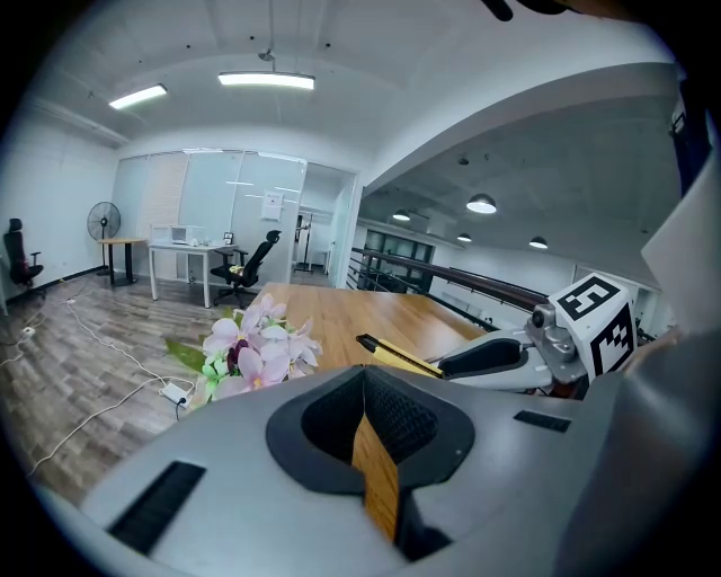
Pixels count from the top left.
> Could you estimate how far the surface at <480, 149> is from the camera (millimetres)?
Roughly 2138 millimetres
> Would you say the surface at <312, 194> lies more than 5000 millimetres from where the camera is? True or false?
False
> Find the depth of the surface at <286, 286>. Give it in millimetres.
Roughly 842 millimetres
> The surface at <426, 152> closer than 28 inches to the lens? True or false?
False
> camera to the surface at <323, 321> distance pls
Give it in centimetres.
Roughly 56.6 centimetres
